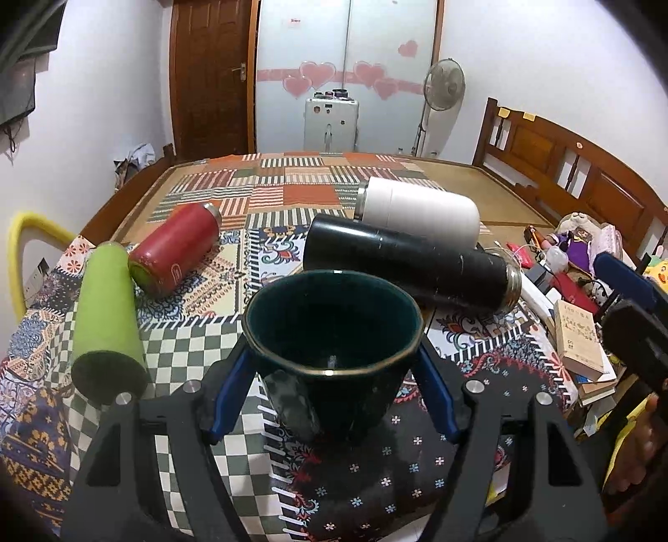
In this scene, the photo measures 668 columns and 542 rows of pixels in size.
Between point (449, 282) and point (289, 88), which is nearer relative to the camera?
point (449, 282)

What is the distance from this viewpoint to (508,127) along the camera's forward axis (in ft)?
3.704

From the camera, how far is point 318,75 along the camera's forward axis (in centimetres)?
160.8

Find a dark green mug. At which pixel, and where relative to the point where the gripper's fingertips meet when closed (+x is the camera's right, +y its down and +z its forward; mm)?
(334, 354), offset (0, 15, 14)

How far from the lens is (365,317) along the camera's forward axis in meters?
0.135

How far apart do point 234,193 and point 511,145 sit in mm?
1539

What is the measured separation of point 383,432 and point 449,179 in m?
1.287

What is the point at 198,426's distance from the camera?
0.053m

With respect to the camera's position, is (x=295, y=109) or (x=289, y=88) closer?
(x=289, y=88)

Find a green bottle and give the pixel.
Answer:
(106, 317)

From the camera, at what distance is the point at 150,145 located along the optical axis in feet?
4.588

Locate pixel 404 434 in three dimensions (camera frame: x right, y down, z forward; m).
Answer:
(0.048, 0.113, 0.145)

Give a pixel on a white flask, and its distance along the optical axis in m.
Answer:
[421,212], 0.249 m

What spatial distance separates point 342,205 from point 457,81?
150.6 centimetres

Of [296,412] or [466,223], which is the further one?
[466,223]

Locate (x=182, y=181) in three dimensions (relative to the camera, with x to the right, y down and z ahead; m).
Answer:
(-0.661, -0.378, 0.929)

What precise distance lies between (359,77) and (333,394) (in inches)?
88.95

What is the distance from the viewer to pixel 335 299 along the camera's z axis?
135mm

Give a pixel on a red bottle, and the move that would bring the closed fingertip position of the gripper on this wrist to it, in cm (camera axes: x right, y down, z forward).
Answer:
(175, 246), offset (-16.0, -5.8, 9.2)

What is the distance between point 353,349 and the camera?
0.143m

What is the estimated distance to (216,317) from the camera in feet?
0.712

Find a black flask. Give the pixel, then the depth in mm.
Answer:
(413,263), 210 mm
